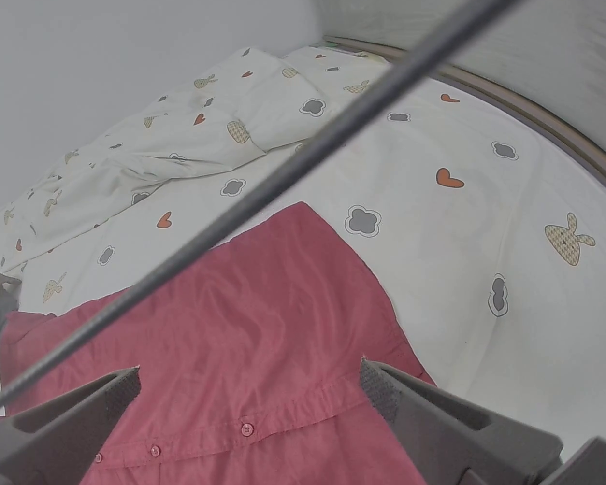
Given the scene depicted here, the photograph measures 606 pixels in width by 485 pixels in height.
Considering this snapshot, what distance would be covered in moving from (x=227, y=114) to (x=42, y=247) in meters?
0.640

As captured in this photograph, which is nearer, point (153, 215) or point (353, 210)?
point (353, 210)

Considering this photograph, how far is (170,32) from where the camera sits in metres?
0.623

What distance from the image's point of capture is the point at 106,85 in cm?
62.1

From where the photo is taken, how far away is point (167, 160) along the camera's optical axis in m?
0.435

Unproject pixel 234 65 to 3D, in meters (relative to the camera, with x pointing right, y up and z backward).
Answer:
(-0.202, 0.588, -0.702)

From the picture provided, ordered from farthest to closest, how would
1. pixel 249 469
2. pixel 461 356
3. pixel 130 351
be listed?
pixel 130 351
pixel 461 356
pixel 249 469

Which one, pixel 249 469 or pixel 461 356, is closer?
pixel 249 469

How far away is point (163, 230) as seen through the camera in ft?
1.279

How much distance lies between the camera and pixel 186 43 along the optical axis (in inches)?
26.53

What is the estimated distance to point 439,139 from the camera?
38.8cm

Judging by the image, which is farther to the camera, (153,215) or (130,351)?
(153,215)

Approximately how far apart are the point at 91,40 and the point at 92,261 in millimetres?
782

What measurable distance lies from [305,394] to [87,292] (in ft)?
1.351

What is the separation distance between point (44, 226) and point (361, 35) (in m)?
1.177

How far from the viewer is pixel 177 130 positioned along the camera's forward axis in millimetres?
475

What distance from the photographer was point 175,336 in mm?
260

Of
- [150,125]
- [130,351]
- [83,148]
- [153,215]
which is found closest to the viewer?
[130,351]

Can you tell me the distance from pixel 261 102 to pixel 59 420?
0.541 m

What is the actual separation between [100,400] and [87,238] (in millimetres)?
582

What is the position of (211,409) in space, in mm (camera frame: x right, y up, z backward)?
(-84, -166, -206)

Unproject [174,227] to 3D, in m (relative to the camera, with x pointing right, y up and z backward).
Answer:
(-0.216, 0.026, -0.387)

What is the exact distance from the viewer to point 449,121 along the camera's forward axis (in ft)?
1.362
